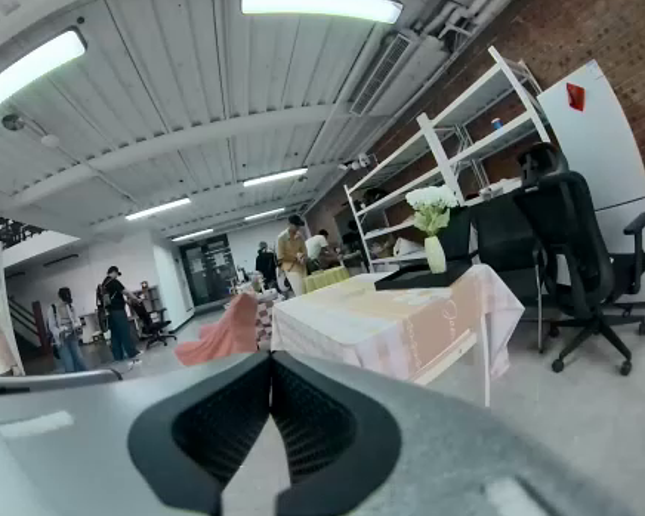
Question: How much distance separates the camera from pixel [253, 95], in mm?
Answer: Depth: 2067 mm.

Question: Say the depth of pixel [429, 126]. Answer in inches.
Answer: 78.3 in from the camera.

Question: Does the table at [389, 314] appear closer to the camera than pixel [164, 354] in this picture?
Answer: Yes.

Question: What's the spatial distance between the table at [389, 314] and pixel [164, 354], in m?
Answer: 4.018 m or so.

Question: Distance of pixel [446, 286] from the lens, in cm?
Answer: Somewhere near 64.7 cm.

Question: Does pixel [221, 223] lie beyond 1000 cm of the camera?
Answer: No.

